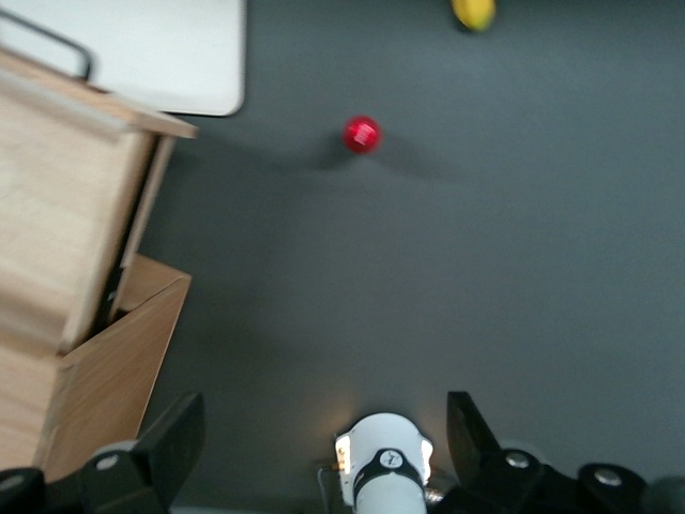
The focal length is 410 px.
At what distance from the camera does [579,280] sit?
0.702m

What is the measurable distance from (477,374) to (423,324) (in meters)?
0.141

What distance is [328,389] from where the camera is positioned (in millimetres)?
762

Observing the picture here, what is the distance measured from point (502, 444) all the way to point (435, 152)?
57.5 centimetres

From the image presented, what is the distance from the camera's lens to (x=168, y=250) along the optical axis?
0.698 meters

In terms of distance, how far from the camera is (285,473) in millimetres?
809

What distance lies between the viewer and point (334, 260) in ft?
2.307

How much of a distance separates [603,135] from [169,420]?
731 millimetres

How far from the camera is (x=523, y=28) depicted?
608 mm

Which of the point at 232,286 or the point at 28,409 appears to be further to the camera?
the point at 232,286

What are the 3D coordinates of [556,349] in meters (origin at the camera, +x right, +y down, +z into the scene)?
(0.373, 0.165, 0.733)

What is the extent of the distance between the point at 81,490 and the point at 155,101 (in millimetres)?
681

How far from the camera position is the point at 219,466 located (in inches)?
31.62

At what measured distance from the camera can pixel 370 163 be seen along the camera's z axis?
0.662 m

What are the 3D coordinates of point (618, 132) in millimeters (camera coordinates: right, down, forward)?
(424, -197, 640)

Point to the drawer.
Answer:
[54, 214]

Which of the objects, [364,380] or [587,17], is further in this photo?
[364,380]

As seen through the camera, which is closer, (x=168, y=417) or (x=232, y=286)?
(x=168, y=417)
